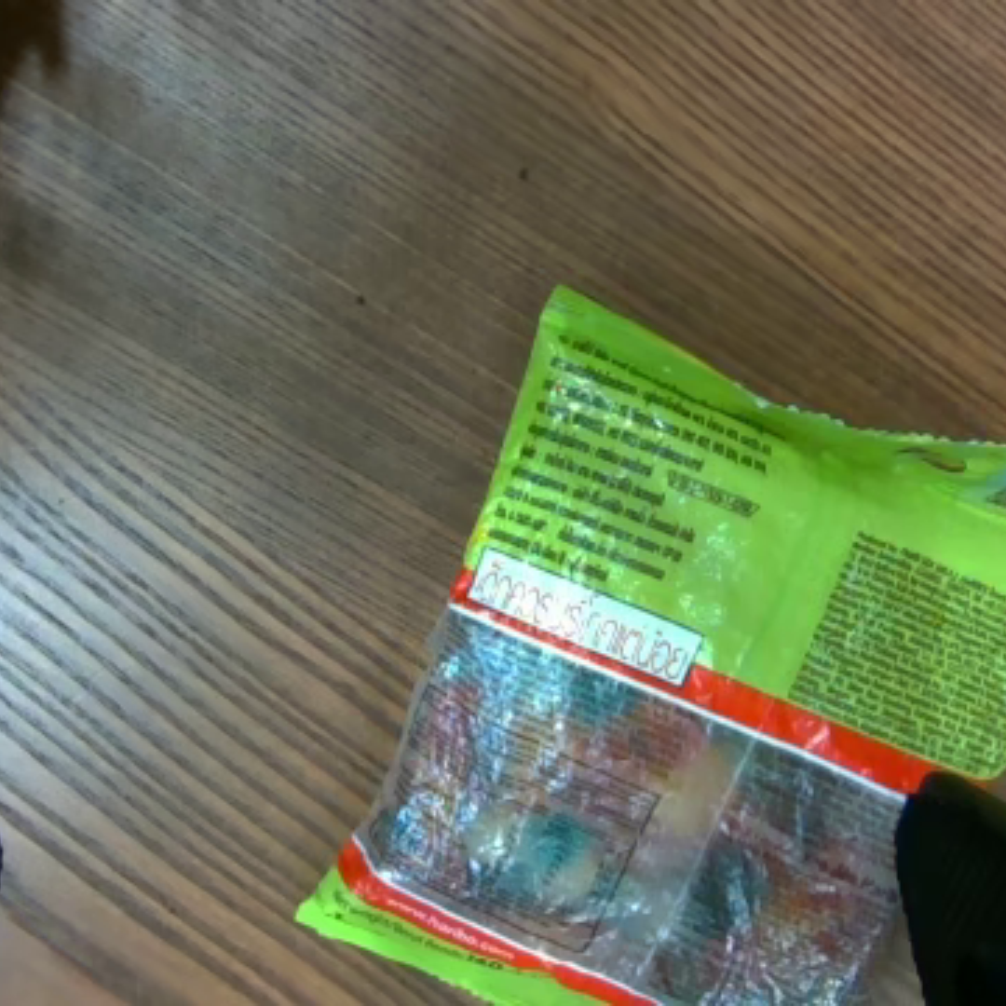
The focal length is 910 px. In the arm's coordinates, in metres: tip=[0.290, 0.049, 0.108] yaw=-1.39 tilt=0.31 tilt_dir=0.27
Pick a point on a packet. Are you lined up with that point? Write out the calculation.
Packet: at (781, 602)
Going straight down, the gripper lands at: (465, 590)
Gap right in the picture: about 0.065 m
Gap up in the picture: about 0.000 m
Picture right, in the arm's axes = (cos(yaw), sin(yaw)) = (cos(-1.39), sin(-1.39)) = (0.180, -0.984)
Picture up, in the arm's axes = (-sin(yaw), cos(yaw)) = (0.984, 0.180)
Move = gap right * picture right + gap up * picture up = 0.065 * (0.180, -0.984) + 0.000 * (0.984, 0.180) = (0.012, -0.064) m
Goal = tip + move = (0.290, 0.049) + (0.012, -0.064) = (0.302, -0.015) m
Length of the move = sqrt(0.012^2 + (-0.064)^2) = 0.065 m
Lined up (within 0.02 m)? 0.065 >= 0.02, so no
